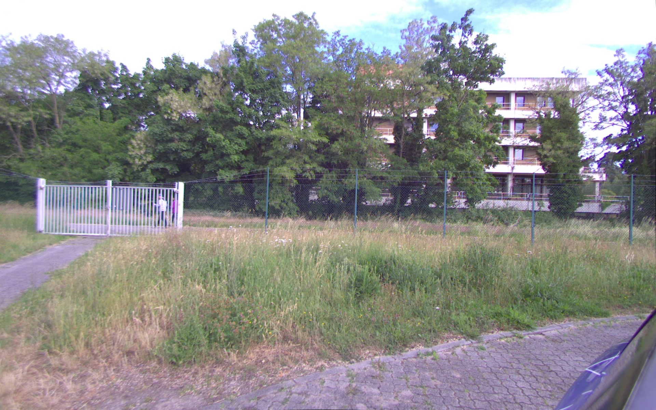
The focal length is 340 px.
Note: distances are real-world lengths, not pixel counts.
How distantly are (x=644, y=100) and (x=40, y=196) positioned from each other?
35781 millimetres

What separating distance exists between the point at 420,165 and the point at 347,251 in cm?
1363

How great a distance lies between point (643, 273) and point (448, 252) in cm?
327

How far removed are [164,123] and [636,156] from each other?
35.8 meters

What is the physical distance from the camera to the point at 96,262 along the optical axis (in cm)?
468

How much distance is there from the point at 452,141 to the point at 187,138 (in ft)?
56.0

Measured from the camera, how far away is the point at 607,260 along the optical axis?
7054 millimetres

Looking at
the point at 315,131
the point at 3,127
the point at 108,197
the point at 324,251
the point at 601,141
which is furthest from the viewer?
the point at 3,127

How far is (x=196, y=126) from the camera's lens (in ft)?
73.4

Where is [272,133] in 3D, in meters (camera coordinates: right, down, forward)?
(-2.93, -3.73, 19.37)

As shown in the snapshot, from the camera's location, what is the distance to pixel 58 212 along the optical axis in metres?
12.3

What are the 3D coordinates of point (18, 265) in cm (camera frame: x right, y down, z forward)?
(-639, 129, 710)

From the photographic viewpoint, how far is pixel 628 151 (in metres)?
27.6

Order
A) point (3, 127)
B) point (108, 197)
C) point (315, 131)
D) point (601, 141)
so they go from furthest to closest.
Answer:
point (3, 127)
point (601, 141)
point (315, 131)
point (108, 197)

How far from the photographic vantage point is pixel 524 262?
691cm

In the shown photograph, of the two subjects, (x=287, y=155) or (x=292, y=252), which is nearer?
(x=292, y=252)

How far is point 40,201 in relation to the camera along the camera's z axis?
12345 mm

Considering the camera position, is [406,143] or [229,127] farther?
[406,143]

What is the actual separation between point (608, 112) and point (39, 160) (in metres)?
42.0

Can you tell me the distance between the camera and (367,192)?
19.9 metres

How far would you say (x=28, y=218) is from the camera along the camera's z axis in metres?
13.9

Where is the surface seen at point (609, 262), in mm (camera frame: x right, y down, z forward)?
(5368, 1117, 6372)

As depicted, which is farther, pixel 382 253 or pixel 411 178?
pixel 411 178
